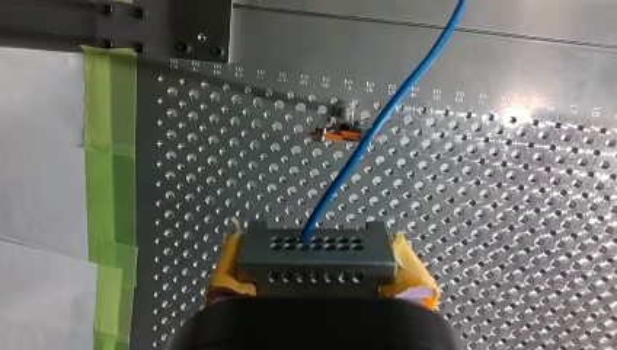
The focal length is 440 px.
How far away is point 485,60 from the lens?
0.38 meters

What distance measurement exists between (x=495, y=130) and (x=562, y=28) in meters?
0.10

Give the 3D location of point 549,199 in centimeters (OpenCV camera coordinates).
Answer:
(22.3, 1.1, 41.0)

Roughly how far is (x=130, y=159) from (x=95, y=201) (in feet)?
0.20

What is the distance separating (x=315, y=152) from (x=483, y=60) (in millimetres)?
168

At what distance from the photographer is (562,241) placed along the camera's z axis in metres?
0.42

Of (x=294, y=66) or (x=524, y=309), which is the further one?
(x=524, y=309)

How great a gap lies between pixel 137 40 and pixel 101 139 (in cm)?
10.1

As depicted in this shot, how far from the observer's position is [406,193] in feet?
1.37

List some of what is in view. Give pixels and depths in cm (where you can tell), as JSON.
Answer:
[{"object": "orange-tipped clip", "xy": [339, 134], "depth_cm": 25.0}, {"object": "grey connector", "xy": [317, 247]}, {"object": "blue cable", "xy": [377, 124]}]

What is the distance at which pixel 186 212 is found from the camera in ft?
1.43

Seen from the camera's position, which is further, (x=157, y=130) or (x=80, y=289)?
(x=80, y=289)

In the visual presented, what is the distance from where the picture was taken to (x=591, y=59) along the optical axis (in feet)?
1.24

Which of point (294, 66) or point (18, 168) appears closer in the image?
point (294, 66)

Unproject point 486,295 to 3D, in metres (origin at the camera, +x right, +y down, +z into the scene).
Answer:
(0.176, 0.107, 0.439)

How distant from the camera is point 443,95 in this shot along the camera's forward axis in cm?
39.3

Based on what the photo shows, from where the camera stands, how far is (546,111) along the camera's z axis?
0.39 metres

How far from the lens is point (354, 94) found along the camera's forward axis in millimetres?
398
